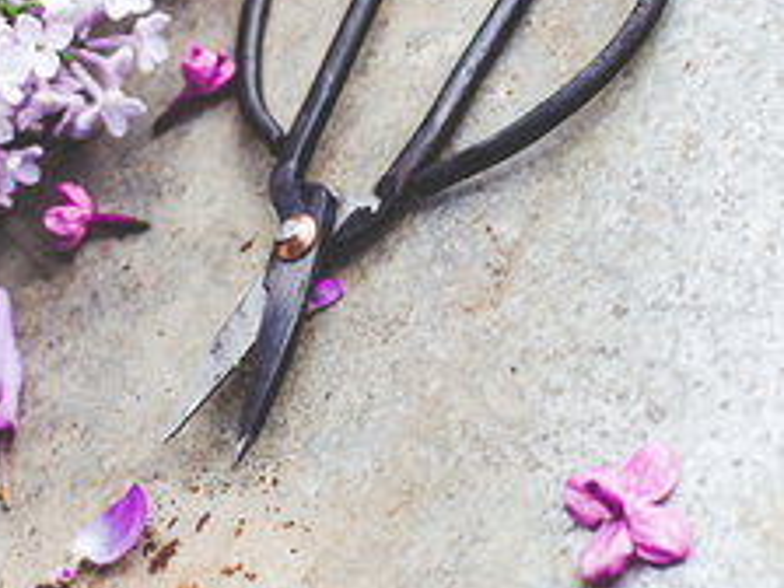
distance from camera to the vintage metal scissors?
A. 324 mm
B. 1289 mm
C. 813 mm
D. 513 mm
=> A
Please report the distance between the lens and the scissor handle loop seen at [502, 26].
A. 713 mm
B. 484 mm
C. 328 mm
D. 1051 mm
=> C
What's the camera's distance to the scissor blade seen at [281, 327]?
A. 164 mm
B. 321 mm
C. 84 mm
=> B
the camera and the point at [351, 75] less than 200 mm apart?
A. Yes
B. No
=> B
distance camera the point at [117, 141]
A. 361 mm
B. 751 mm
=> A
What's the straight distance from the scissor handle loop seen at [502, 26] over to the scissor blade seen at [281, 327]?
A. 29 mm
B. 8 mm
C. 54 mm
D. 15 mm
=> C
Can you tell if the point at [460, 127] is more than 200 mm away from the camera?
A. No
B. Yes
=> B
